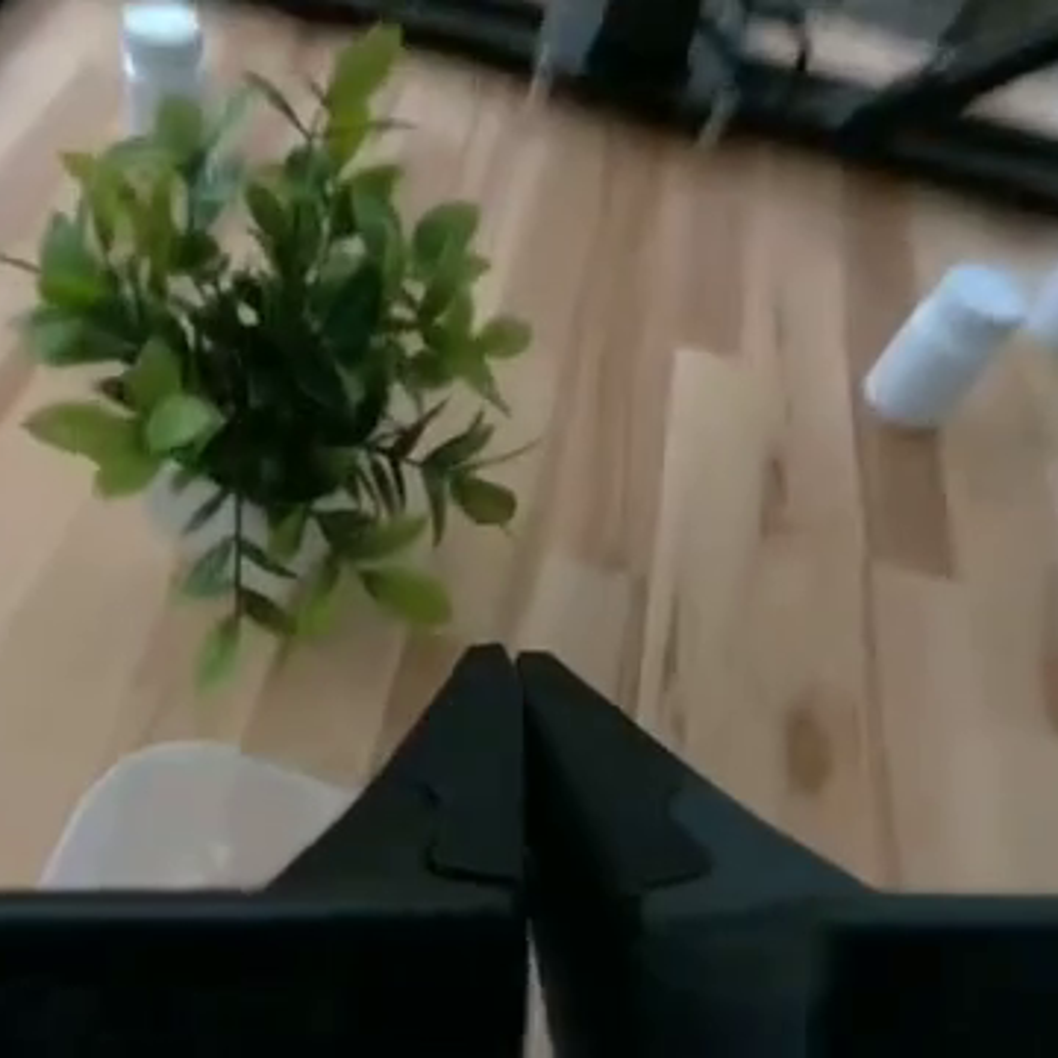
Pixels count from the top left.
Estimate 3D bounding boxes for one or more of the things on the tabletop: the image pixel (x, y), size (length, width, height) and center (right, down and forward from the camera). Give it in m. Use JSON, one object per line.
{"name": "green potted plant", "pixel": [295, 374], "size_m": [0.347, 0.137, 0.150], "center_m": [-0.073, -0.125, 0.362]}

